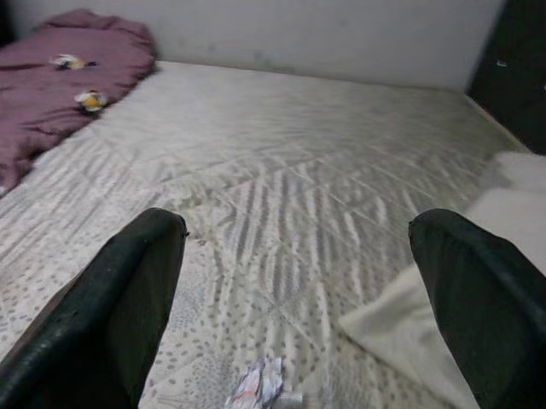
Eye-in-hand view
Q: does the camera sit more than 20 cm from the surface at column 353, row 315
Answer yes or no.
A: yes
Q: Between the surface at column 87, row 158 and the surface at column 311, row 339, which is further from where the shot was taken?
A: surface at column 87, row 158
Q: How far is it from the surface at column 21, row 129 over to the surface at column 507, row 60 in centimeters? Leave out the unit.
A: 138.9
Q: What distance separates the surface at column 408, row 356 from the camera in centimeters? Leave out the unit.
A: 42.6
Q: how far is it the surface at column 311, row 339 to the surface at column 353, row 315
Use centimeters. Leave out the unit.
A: 6.5
